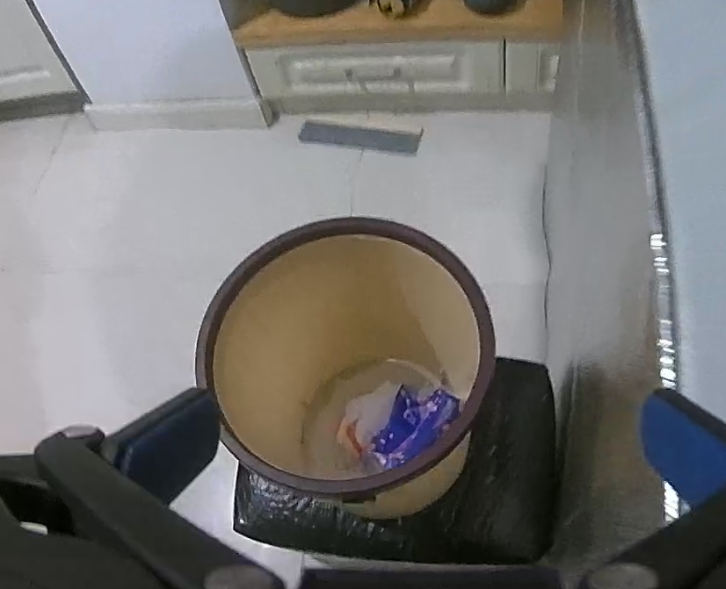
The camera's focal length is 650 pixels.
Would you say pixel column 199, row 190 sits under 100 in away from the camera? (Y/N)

Y.

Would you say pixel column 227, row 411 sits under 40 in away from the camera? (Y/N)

Y.

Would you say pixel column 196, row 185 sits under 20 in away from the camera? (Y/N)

N.

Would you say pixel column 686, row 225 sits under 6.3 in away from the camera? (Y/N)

N.

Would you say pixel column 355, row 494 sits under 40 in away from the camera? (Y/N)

Y.

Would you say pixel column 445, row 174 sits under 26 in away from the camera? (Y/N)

N.

